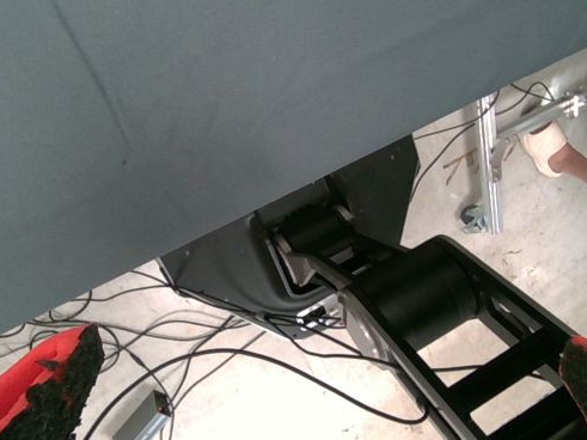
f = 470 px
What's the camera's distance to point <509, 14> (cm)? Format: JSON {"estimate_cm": 34.6}
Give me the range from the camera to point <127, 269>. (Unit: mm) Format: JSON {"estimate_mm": 302}
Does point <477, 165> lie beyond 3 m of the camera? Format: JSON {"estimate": false}
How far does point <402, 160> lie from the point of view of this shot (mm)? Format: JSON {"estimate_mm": 1072}
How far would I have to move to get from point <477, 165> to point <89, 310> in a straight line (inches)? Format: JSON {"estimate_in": 47.6}
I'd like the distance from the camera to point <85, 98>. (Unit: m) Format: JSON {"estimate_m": 0.256}
